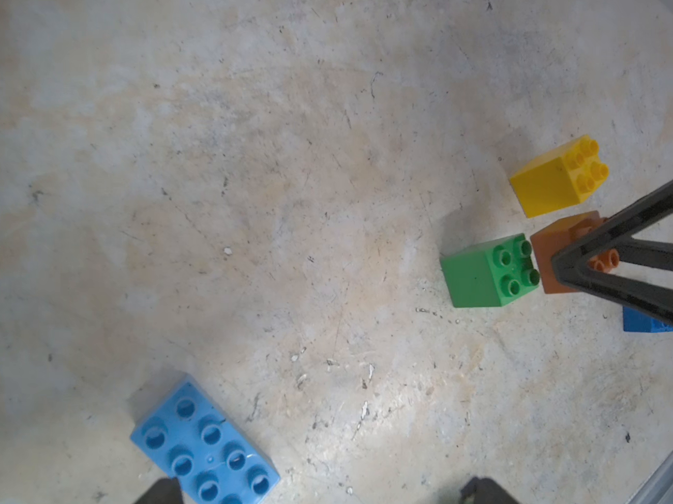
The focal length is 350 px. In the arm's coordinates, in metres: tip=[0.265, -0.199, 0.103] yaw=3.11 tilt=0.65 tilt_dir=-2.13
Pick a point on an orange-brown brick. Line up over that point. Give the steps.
Orange-brown brick: at (570, 227)
Going straight down, the gripper lands at: (251, 408)
Error right in the picture ≈ 0.141 m
Error up in the picture ≈ 0.084 m
Picture right, in the arm's axes = (cos(yaw), sin(yaw)) = (cos(3.11), sin(3.11)) = (-1.000, 0.032)
Picture up, in the arm's axes = (-sin(yaw), cos(yaw)) = (-0.032, -1.000)
Move = error right · picture right + error up · picture up = 0.141 · (-1.000, 0.032) + 0.084 · (-0.032, -1.000) = (-0.144, -0.079) m
New position = tip + move = (0.265, -0.199) + (-0.144, -0.079) = (0.121, -0.278) m
Length of the move = √((-0.144)² + (-0.079)²) = 0.164 m
Lined up before moving (within 0.02 m)? 0.164 ≥ 0.02, so no
